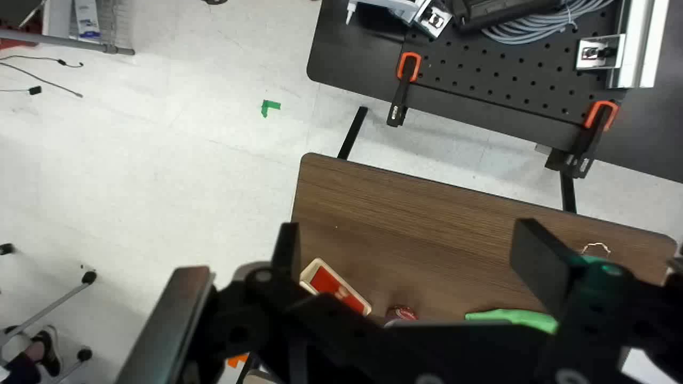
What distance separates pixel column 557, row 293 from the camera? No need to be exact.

around 13 centimeters

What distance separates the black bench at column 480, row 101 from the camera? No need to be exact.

around 57 centimeters

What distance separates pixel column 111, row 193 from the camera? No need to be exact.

around 179 centimeters

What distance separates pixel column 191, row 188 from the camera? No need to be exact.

around 168 centimeters

